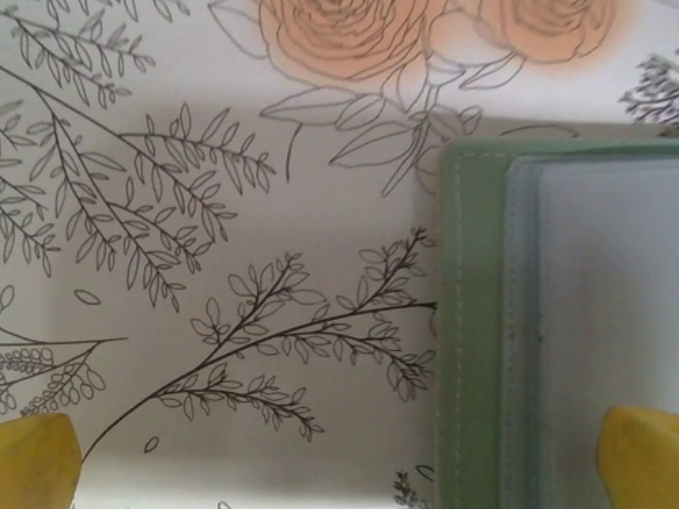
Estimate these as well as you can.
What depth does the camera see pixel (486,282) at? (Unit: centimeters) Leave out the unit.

10.7

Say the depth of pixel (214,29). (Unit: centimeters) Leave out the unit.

10.8

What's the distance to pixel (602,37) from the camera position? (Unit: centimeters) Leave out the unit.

10.7

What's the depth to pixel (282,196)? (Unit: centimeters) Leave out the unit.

10.9

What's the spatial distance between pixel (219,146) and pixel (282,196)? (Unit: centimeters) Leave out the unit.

1.7

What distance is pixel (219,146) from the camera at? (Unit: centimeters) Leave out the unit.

10.9

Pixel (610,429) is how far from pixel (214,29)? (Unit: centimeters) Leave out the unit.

10.8

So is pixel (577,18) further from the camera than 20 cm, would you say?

No

